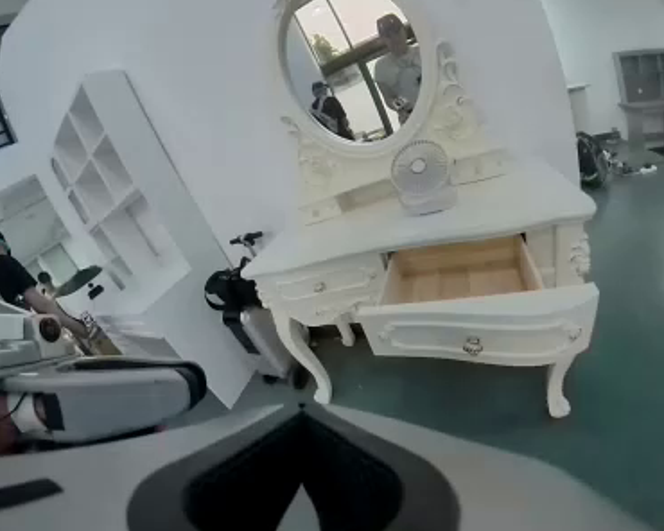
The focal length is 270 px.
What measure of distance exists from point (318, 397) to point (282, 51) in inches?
57.42

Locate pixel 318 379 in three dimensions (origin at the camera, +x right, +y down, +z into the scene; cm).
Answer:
(-5.6, 51.1, 115.3)

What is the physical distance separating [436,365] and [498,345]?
0.886 metres

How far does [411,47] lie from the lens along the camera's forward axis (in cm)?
71.9

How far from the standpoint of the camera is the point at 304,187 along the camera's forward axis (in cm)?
107.6

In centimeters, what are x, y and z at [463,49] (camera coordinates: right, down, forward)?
(40.4, -64.6, 65.9)

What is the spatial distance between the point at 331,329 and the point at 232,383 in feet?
2.199

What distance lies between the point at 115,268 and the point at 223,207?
1187 mm

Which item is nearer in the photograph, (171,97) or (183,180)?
(171,97)

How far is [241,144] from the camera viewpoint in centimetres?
111.2

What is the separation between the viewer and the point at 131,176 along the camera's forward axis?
1084 millimetres

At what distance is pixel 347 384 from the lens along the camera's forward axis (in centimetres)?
128.3

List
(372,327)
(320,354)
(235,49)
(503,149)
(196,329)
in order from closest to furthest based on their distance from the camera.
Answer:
(372,327), (503,149), (235,49), (196,329), (320,354)

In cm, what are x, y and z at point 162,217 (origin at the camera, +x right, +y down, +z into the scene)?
(-84.9, -24.8, 120.7)

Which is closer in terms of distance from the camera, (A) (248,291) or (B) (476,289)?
(B) (476,289)

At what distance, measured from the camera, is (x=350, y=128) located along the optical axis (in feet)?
3.118

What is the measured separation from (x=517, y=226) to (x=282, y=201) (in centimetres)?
93.9

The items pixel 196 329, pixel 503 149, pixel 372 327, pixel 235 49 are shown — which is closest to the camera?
pixel 372 327

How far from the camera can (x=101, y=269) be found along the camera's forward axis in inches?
81.83

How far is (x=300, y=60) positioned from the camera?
853mm

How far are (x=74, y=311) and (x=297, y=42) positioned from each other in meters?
2.787

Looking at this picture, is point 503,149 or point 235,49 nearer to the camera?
point 503,149

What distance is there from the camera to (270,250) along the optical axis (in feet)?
3.236
